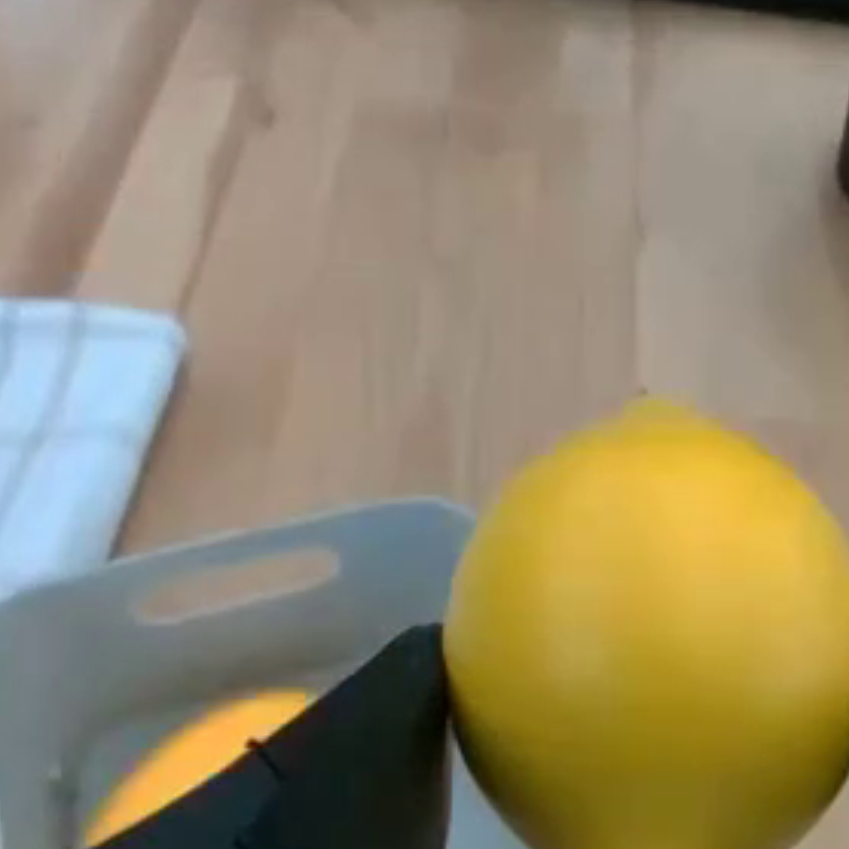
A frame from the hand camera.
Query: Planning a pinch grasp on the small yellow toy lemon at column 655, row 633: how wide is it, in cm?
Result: 4.0 cm
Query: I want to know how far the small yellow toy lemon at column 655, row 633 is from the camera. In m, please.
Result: 0.081 m
